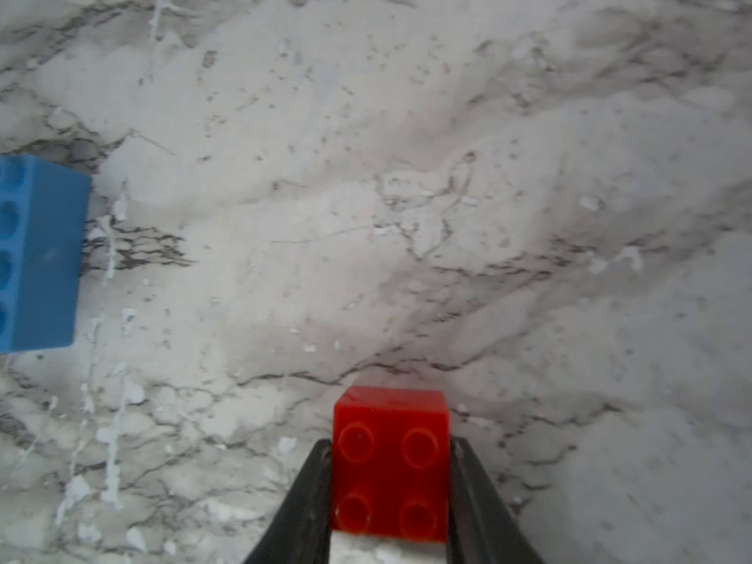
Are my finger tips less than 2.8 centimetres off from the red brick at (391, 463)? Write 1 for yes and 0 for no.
1

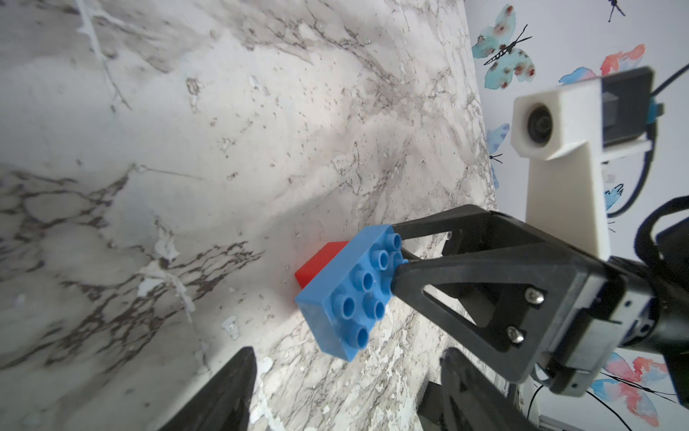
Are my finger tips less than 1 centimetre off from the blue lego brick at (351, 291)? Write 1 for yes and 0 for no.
0

